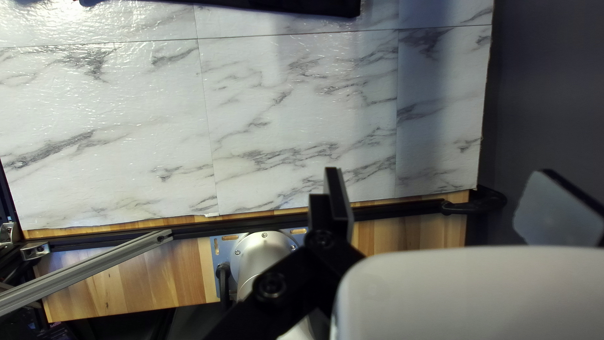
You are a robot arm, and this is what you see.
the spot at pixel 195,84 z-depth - 49.9 cm.
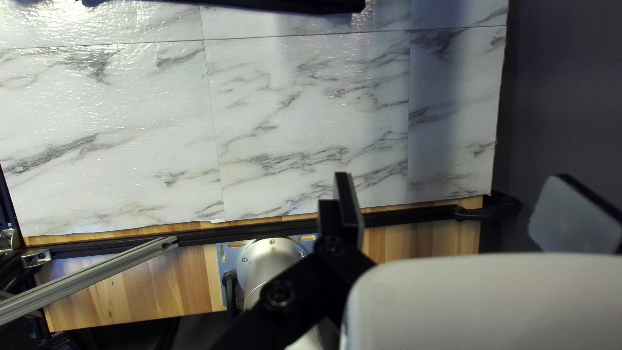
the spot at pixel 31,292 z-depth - 40.7 cm.
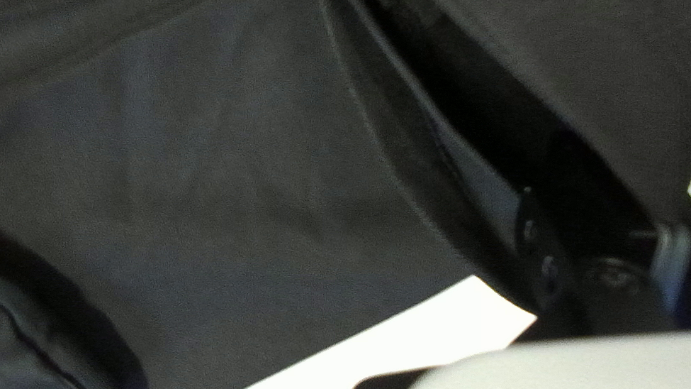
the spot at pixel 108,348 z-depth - 22.7 cm.
